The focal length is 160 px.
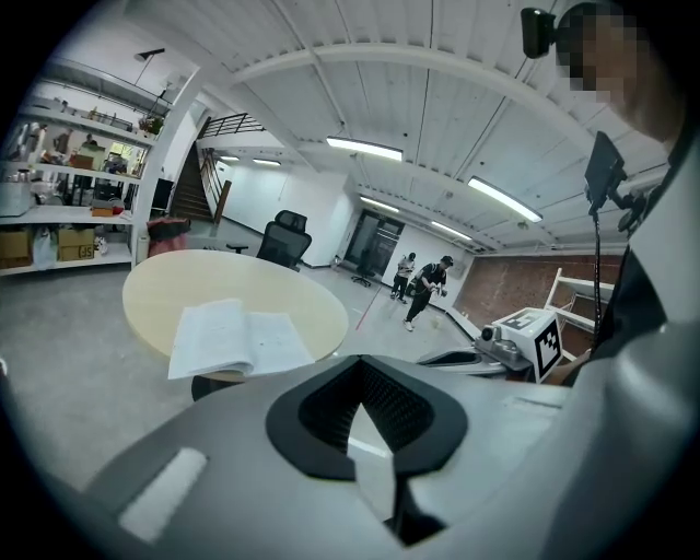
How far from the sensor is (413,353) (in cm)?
218.0

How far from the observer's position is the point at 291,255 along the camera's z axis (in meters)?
1.560

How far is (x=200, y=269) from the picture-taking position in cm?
59.5

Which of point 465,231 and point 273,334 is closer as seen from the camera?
point 273,334

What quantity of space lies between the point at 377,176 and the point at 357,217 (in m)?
1.637

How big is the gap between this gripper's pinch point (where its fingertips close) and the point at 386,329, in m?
2.698

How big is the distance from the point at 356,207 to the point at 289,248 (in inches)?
161.90

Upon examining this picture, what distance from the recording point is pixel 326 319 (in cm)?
69.0

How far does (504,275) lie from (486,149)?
3.399 m

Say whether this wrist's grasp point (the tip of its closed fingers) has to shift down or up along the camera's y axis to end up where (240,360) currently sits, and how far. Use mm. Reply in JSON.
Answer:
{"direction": "down", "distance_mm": 113}

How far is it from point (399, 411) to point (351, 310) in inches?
112.49

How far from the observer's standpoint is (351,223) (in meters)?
5.170

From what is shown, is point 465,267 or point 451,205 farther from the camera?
point 465,267

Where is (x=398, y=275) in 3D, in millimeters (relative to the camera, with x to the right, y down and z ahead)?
(1284, -74, 4599)

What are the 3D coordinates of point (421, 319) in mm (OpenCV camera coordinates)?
(1721, 1071, 3935)

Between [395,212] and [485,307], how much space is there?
3776mm

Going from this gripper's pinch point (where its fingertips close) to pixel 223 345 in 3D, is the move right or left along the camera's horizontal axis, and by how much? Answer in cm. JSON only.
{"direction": "left", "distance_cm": 29.4}

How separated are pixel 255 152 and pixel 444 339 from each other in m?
7.487

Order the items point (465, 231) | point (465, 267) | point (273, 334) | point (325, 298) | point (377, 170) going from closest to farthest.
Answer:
point (273, 334)
point (325, 298)
point (377, 170)
point (465, 231)
point (465, 267)

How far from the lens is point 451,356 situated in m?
0.192

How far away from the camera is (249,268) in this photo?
2.845 feet

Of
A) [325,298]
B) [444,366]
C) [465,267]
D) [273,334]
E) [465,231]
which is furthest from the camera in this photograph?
[465,267]

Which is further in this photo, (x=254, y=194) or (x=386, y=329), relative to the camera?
(x=254, y=194)

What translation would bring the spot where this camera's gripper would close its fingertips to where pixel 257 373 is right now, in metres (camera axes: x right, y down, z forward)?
(-0.219, 0.158, 0.194)

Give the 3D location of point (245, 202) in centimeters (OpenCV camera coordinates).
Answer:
(-360.4, -250.3, 467.5)

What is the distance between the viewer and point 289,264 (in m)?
1.554

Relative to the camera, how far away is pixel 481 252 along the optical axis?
4.608m
